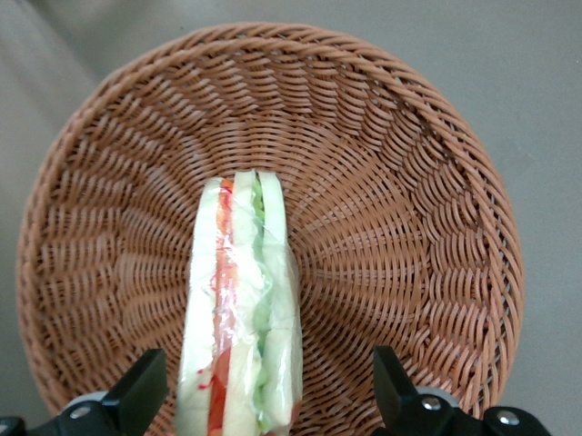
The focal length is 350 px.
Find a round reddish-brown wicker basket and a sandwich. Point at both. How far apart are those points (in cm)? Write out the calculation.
Round reddish-brown wicker basket: at (409, 208), depth ≈ 22.9 cm
Sandwich: at (241, 310), depth ≈ 15.1 cm
Gap across the image ≈ 10.9 cm
Depth gap = 22.9 - 15.1 = 7.8 cm
Total distance = √(gap across the image² + depth gap²) = √(10.9² + 7.8²) = 13.4 cm
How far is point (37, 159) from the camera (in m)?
0.280
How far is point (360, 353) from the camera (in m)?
0.232
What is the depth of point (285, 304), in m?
0.159
